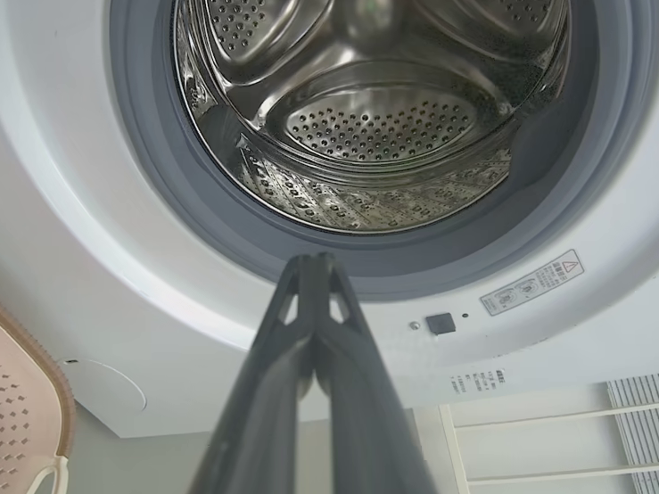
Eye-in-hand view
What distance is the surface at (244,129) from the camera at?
The surface at (244,129) sits 0.694 m from the camera.
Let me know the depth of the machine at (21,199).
Judging by eye, the machine at (21,199) is 0.339 m from the camera.
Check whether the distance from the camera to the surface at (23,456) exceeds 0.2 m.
Yep
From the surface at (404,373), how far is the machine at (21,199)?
The real-world distance between the surface at (404,373) and the machine at (21,199) is approximately 0.355 m.
